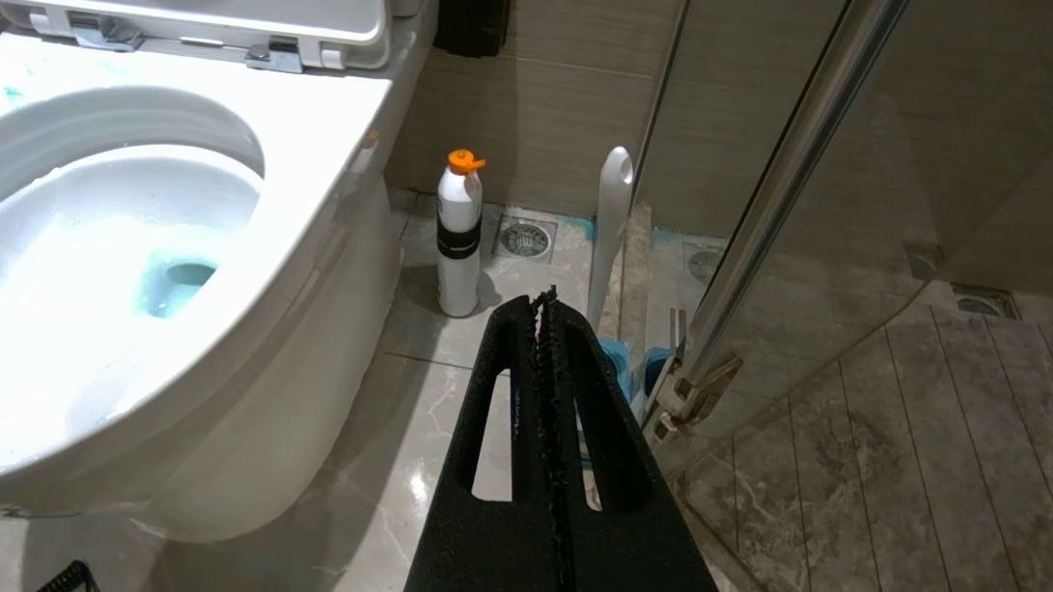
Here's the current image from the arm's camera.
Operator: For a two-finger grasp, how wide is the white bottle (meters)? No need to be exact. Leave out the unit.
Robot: 0.06
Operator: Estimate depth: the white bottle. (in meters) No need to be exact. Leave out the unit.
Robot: 0.82
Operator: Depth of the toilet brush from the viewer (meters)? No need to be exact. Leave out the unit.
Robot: 0.52
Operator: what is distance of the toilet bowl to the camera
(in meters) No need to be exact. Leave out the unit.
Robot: 0.56
